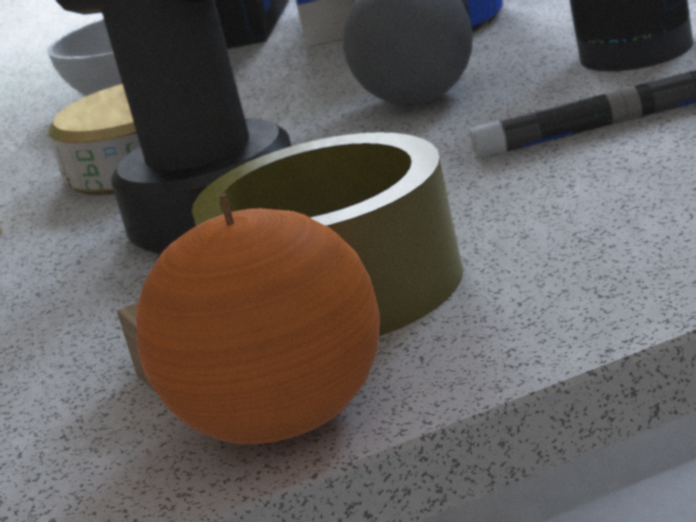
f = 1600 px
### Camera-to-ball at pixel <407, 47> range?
roughly 31.0 in

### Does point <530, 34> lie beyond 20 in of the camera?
yes

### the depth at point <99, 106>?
roughly 32.6 in

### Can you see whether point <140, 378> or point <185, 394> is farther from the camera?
point <140, 378>

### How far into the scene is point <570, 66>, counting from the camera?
roughly 32.6 in

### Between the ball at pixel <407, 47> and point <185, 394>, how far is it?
roughly 13.0 in

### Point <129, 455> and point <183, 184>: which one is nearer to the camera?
point <129, 455>

